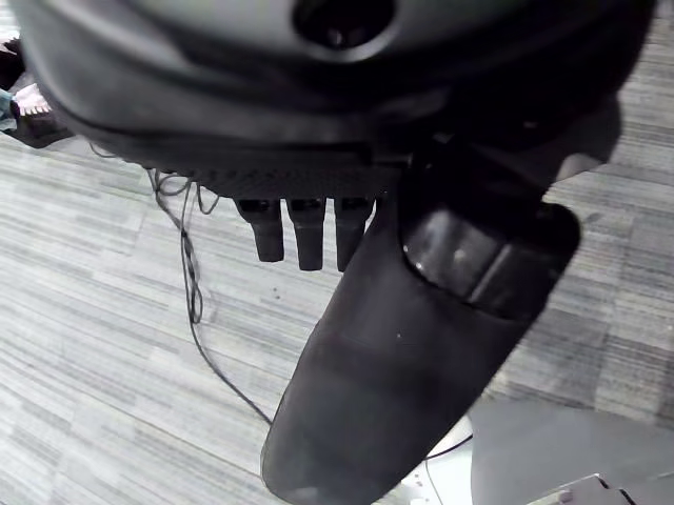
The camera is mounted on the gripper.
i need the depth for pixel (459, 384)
Approximately 66 millimeters.
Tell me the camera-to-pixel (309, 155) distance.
Approximately 56 millimeters.
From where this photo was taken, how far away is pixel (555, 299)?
Approximately 571 millimeters.
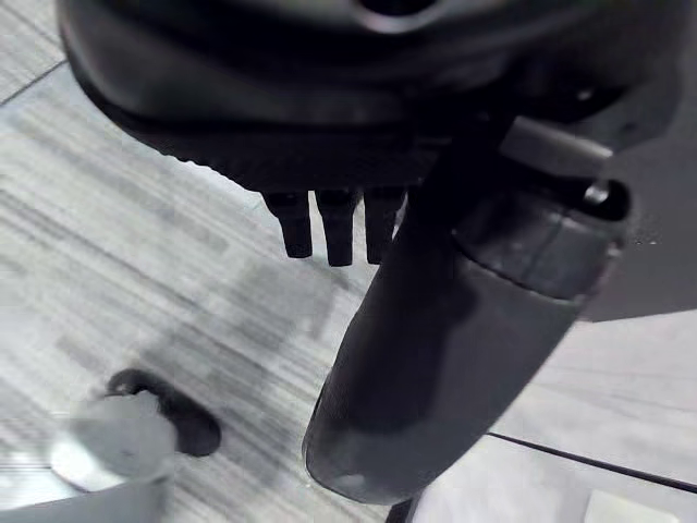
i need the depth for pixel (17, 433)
Approximately 508 millimeters.
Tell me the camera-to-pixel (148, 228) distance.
Approximately 622 millimeters.
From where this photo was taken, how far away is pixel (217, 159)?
Approximately 74 millimeters.
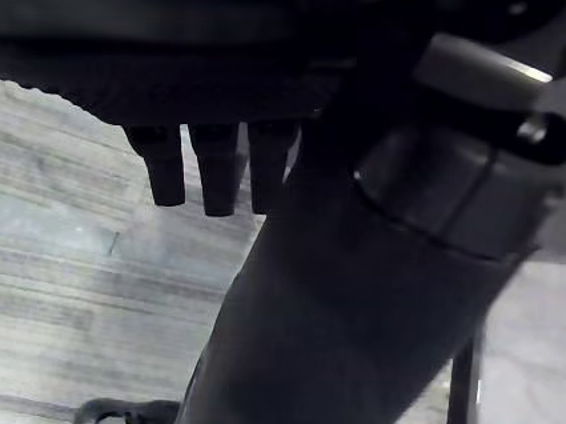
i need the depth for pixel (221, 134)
Approximately 129 millimeters.
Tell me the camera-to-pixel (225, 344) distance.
Approximately 74 millimeters.
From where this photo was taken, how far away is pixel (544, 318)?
Approximately 589 millimeters.
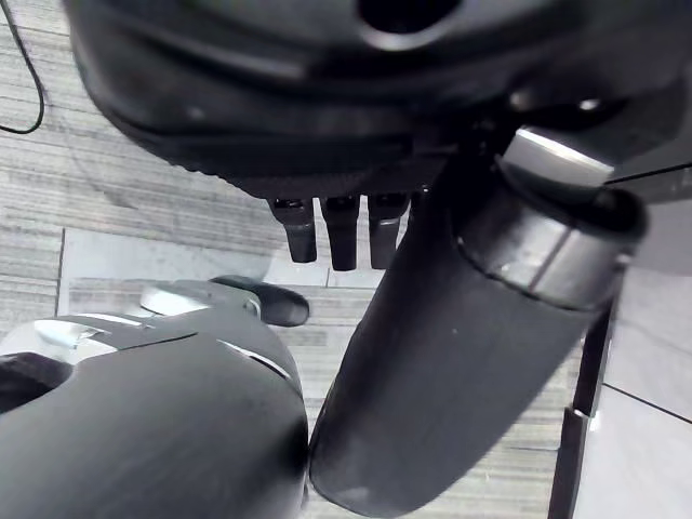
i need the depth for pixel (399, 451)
Approximately 67 millimeters.
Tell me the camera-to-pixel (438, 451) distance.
Approximately 65 millimeters.
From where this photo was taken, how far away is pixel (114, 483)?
Approximately 67 millimeters.
